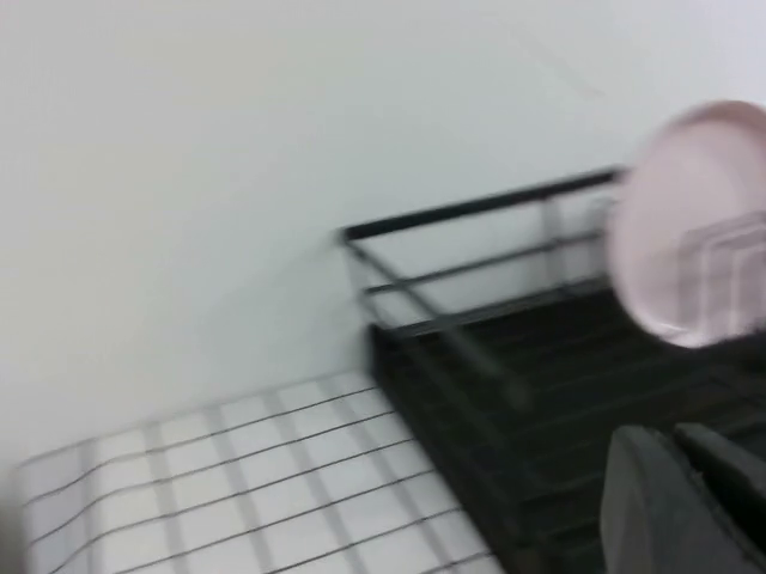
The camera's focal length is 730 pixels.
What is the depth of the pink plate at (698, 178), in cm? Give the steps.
True size ~ 16.4 cm
Opposite edges: (686, 115), (686, 346)
Apparent size = 346 - 115 = 231 px
Distance from the camera = focal length * true size / apparent size = 730 * 16.4 / 231 = 51.8 cm
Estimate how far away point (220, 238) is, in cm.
53.4
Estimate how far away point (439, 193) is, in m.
0.60
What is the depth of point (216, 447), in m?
0.53
